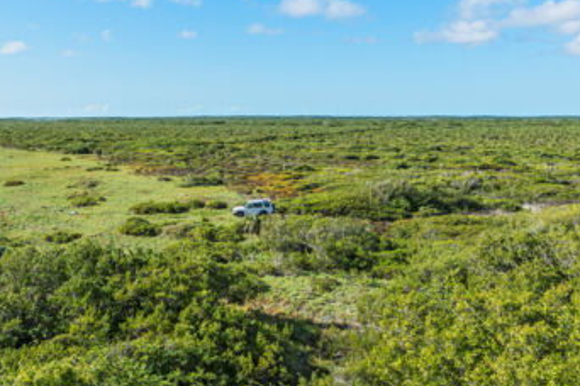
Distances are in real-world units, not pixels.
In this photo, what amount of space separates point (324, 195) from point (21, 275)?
29246mm

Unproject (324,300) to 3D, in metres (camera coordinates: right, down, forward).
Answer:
(1.42, 4.50, 19.31)

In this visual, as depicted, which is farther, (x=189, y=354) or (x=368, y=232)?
(x=368, y=232)

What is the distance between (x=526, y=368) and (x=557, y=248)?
8047mm

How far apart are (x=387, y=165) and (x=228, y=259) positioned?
4484 cm

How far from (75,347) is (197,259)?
6556 mm

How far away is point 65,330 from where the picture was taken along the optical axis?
1253 cm

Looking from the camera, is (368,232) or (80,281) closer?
(80,281)

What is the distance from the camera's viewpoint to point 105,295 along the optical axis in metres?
13.8

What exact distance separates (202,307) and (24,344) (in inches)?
186

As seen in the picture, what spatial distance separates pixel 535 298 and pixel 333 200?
2743 centimetres

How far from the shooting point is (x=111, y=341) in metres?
12.2

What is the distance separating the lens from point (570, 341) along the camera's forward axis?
28.9 feet

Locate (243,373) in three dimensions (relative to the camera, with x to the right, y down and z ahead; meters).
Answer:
(-1.18, 4.50, 11.51)

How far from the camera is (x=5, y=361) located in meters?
10.5

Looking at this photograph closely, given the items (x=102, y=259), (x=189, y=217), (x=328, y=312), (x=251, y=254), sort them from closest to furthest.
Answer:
(x=102, y=259), (x=328, y=312), (x=251, y=254), (x=189, y=217)

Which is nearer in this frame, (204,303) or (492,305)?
(492,305)

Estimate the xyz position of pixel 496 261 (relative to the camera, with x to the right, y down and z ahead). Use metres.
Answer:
(7.11, 2.38, 16.15)

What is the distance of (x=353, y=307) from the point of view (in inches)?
737

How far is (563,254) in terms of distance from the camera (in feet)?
46.9

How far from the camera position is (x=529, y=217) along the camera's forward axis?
28.5 meters

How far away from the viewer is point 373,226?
33028 mm

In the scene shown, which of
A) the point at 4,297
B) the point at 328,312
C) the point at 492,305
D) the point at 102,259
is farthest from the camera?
the point at 328,312
